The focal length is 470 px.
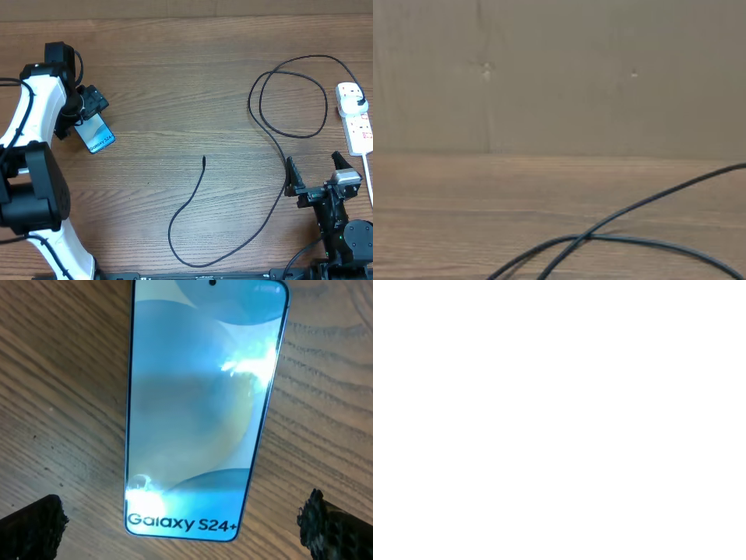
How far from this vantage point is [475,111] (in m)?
0.642

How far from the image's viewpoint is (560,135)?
25.23 inches

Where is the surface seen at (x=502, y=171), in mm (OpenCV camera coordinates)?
(-73, 41, 602)

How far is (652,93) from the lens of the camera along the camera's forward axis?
0.607 metres

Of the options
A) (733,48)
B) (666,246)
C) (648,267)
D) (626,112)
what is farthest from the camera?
(626,112)

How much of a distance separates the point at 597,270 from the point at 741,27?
1.136 ft

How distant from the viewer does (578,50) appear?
23.58 inches

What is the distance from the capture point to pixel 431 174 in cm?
59.7

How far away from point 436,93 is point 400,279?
302mm

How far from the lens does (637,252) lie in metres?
0.436

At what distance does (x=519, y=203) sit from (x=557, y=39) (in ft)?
0.705

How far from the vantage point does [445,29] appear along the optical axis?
0.610 meters

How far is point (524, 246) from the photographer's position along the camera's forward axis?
44.6 cm

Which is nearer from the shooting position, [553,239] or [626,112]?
[553,239]

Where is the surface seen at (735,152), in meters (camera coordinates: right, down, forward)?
(0.233, 0.018, 0.620)

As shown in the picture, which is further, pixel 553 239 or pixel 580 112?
pixel 580 112

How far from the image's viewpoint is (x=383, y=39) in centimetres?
62.2

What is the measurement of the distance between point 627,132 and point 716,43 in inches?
6.13

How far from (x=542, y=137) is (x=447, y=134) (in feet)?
0.451

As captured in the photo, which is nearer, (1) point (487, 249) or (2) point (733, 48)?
(1) point (487, 249)

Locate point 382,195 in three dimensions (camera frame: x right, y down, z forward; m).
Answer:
(-0.210, 0.067, 0.545)

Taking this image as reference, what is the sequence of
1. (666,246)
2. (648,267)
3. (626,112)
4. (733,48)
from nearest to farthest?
1. (648,267)
2. (666,246)
3. (733,48)
4. (626,112)

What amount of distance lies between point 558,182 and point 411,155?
0.227m
